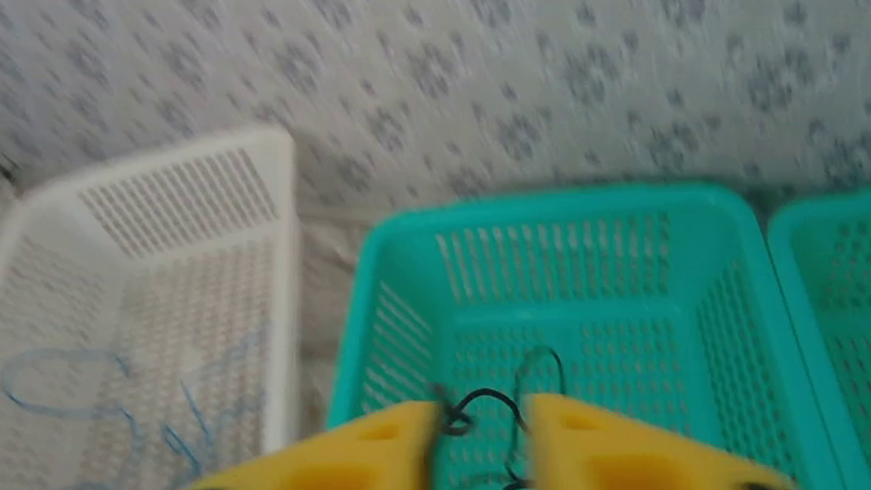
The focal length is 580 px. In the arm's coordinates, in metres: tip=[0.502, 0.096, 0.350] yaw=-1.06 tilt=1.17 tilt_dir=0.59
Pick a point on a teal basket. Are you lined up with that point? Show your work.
Teal basket: at (861, 256)
Going straight down, the gripper lands: below the image
Gap right in the image ~ 0.210 m
Gap up in the image ~ 0.185 m
Image right, in the arm's axes = (cos(yaw), sin(yaw)) = (cos(-1.06), sin(-1.06)) = (0.489, -0.872)
Image up, in the arm's axes = (-sin(yaw), cos(yaw)) = (0.872, 0.489)
Move = gap right * image right + gap up * image up = 0.210 * (0.489, -0.872) + 0.185 * (0.872, 0.489) = (0.264, -0.093) m
Goal = tip + move = (0.502, 0.096) + (0.264, -0.093) = (0.766, 0.003) m
Length of the move = sqrt(0.264**2 + (-0.093)**2) = 0.280 m
Lined up (within 0.02 m)? 0.280 >= 0.02, so no
